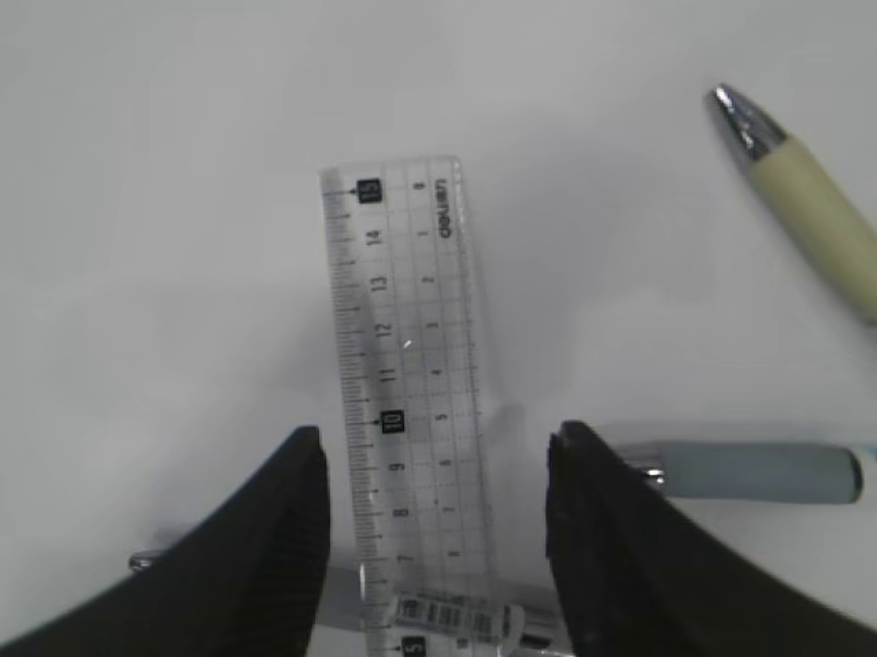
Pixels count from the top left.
> Within the frame, could more equal-width items be lined up side by side to the right of the cream pen at 809,205 than to its left?
no
> When the cream pen at 809,205 is dragged toward the photo's centre, which side of it leads, left or right?
left
> Drag the grey pen at 747,470 horizontally toward the nearest side edge of the frame. Which of its sides is at the back, right or left?
left
